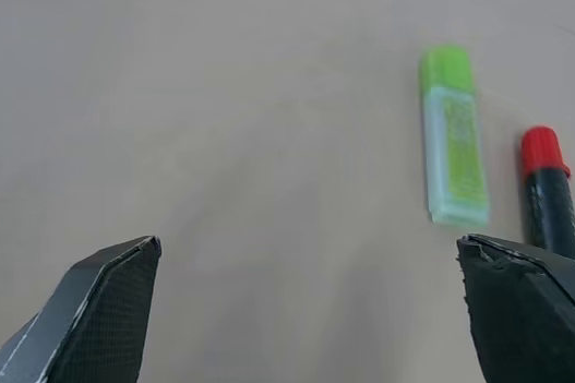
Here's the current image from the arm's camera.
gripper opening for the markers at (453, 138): 2.7 centimeters
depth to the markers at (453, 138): 21.7 centimeters
